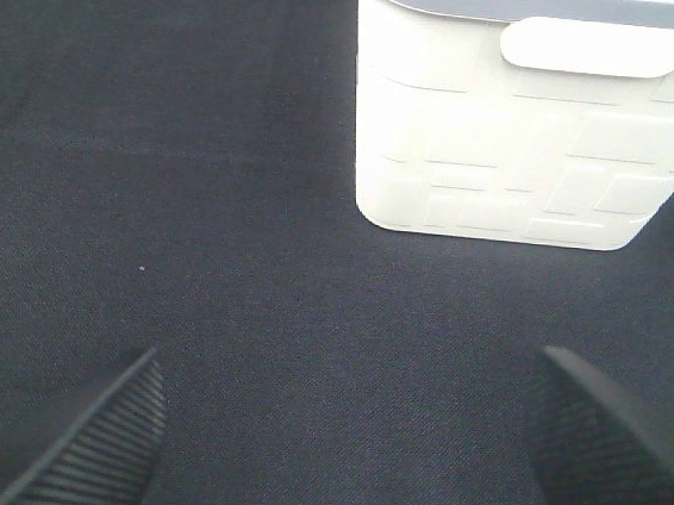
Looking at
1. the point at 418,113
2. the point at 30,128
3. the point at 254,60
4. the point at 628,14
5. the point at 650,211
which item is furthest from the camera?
the point at 254,60

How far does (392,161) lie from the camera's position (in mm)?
388

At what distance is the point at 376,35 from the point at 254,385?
21.9 centimetres

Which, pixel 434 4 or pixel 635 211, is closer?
pixel 434 4

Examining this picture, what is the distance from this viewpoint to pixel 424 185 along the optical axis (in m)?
0.401

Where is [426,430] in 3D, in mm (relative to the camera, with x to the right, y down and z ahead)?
(54, 106, 360)

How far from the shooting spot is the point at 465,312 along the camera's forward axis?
1.347 ft

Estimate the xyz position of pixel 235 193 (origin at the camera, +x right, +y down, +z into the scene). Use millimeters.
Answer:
(-80, -46, 467)

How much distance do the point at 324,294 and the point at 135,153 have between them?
0.672 ft

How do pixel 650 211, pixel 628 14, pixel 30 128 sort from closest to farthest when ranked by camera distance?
pixel 628 14 < pixel 650 211 < pixel 30 128

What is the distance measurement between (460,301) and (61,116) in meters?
0.366

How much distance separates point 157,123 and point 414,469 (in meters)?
0.348

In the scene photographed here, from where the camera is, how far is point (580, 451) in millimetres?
98

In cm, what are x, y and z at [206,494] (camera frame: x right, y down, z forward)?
(-7.1, 13.2, 33.4)

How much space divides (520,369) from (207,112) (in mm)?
334

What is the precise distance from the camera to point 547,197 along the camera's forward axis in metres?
0.400

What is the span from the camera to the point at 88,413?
91mm

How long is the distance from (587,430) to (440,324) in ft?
1.015

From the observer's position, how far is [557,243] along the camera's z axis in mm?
443

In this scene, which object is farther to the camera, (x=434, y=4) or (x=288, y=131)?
(x=288, y=131)

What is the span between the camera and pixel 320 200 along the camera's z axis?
0.467 meters

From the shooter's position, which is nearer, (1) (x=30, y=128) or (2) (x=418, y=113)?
(2) (x=418, y=113)

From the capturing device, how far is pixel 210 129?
1.669 ft
